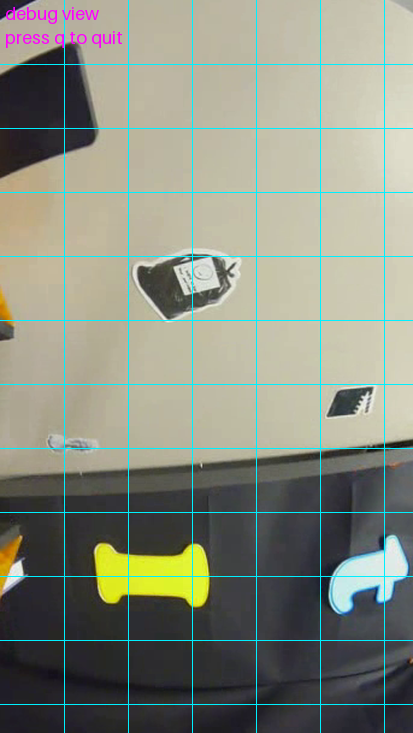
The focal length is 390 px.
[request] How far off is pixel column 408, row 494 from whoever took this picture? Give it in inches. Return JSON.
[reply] {"estimate_in": 32.4}
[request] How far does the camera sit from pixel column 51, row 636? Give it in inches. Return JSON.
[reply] {"estimate_in": 29.0}
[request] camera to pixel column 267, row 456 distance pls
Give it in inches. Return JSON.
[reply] {"estimate_in": 13.8}
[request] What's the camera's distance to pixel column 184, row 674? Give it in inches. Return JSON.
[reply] {"estimate_in": 28.8}
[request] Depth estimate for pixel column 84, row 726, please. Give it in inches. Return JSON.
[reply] {"estimate_in": 22.6}
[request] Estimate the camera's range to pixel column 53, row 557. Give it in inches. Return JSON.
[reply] {"estimate_in": 30.3}
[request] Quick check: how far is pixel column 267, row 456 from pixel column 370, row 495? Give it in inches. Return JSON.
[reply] {"estimate_in": 25.0}
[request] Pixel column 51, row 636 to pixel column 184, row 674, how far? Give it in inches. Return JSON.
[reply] {"estimate_in": 15.7}
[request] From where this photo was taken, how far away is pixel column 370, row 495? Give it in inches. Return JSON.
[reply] {"estimate_in": 32.2}
